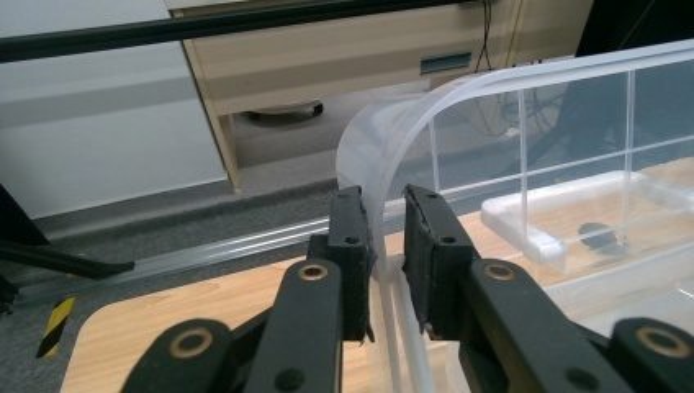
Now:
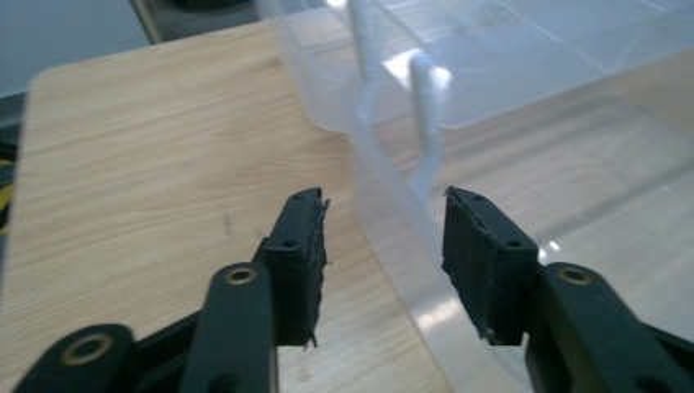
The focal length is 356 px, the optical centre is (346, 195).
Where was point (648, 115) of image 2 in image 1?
out of view
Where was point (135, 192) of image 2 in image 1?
out of view
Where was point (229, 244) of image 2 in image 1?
out of view
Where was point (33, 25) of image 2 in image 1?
[126, 150]
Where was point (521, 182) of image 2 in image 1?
out of view
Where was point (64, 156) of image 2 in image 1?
out of view
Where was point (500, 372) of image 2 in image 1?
out of view
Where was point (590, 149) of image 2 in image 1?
out of view
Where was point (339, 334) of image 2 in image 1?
out of view
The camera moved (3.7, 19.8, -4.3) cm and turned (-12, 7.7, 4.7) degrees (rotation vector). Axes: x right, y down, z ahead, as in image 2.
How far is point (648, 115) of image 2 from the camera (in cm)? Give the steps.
Match in image 1: out of view, so can't triangulate
Estimated depth ≈ 33.3 cm
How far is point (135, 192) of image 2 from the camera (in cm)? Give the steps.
Match in image 1: out of view, so can't triangulate
Estimated depth ≈ 28.3 cm
